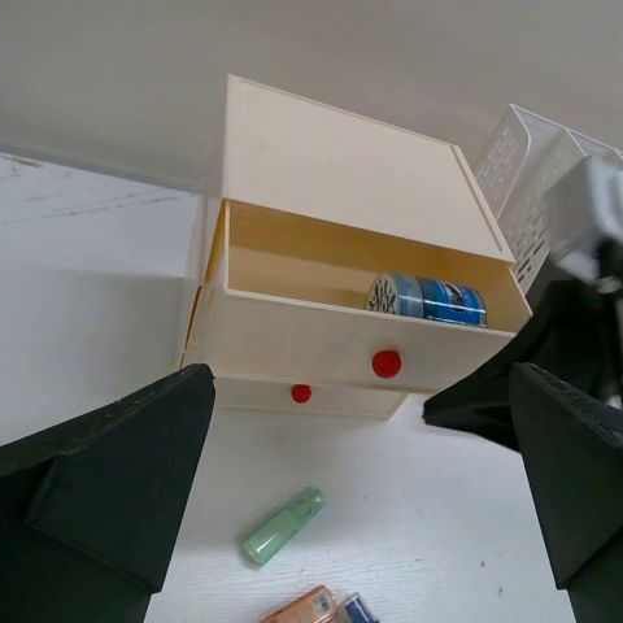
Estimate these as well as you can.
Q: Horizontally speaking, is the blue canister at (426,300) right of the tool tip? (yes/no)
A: Yes
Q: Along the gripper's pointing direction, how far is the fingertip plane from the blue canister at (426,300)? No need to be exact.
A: 14 centimetres
